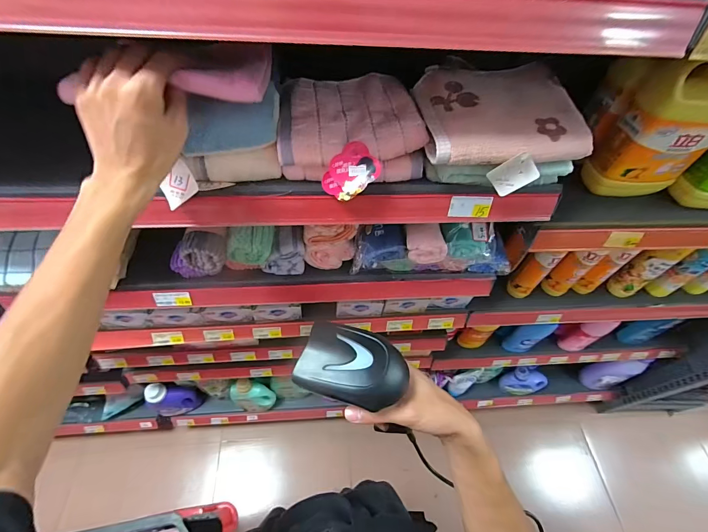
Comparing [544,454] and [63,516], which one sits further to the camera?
[544,454]

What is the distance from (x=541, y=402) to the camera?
1421 millimetres

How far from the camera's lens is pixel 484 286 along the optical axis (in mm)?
660

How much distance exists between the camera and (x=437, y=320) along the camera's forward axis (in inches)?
30.89

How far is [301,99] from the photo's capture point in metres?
0.449

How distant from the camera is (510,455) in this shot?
163.0 centimetres

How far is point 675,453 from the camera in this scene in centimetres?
149.1

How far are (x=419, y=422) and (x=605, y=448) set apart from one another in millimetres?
1613

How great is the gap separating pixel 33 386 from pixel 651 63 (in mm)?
805

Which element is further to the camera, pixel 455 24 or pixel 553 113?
pixel 553 113

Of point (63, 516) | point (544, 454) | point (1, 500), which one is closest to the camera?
point (1, 500)

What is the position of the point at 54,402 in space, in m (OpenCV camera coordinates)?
(-0.233, 0.106, 0.262)

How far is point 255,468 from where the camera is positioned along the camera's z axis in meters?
1.347

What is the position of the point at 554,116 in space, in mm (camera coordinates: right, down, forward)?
(249, -186, 419)

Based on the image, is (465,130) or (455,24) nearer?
(455,24)

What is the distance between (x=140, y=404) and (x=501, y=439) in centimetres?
158.0

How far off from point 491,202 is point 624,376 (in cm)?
123.4

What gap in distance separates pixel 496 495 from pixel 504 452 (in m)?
1.580

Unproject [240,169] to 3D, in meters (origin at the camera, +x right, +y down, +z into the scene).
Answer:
(-0.140, -0.119, 0.416)

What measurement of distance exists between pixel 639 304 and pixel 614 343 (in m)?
0.322

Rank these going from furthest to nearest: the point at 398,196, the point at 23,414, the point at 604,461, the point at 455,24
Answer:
the point at 604,461
the point at 398,196
the point at 455,24
the point at 23,414

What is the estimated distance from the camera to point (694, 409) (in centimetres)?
141.3

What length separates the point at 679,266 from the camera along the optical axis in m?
0.763
